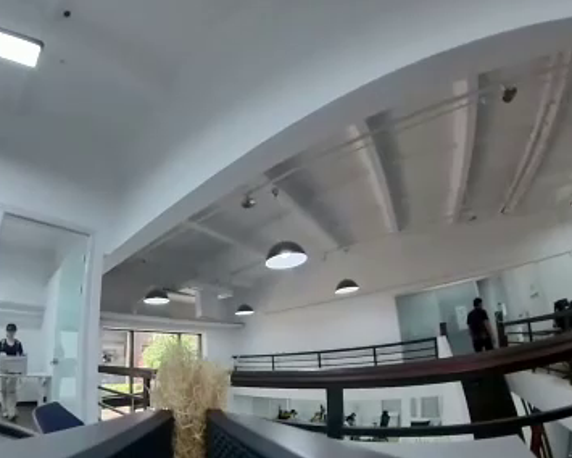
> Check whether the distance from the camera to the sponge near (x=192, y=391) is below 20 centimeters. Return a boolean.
True
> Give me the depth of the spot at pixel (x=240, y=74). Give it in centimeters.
191.9 centimeters
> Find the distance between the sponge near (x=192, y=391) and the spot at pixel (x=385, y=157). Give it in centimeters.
487.0 centimeters
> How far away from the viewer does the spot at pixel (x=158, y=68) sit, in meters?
2.224 meters
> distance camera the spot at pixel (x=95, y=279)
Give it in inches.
77.6 inches
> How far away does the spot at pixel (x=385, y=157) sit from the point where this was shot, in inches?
174.7 inches
